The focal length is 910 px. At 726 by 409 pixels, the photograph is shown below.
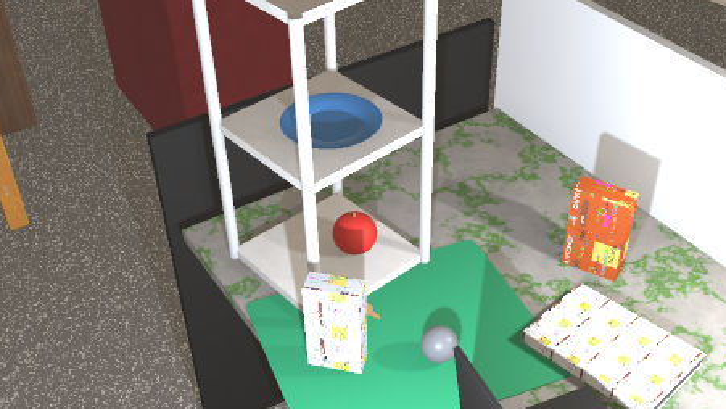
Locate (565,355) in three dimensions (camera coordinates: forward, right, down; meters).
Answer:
(1.384, 0.304, 0.227)

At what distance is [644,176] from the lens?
65.28 inches

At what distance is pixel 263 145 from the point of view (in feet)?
4.535

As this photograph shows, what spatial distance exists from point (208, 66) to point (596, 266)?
71.8 centimetres

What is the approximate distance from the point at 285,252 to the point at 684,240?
0.700m

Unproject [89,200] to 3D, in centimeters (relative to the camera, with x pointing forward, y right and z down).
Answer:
(283.4, -85.6, -1.3)

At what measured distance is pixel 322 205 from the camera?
66.66 inches

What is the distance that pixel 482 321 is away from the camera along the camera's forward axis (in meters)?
1.474

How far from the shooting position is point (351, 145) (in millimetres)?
1351

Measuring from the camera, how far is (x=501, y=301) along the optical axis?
1.508 metres

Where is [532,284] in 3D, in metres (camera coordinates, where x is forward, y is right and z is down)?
(1.543, 0.283, 0.134)

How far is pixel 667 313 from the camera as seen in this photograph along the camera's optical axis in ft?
4.869

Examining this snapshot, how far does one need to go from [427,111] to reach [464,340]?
363 millimetres

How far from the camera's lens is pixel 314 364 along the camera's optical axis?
55.35 inches

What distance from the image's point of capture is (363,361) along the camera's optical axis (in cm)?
138.9
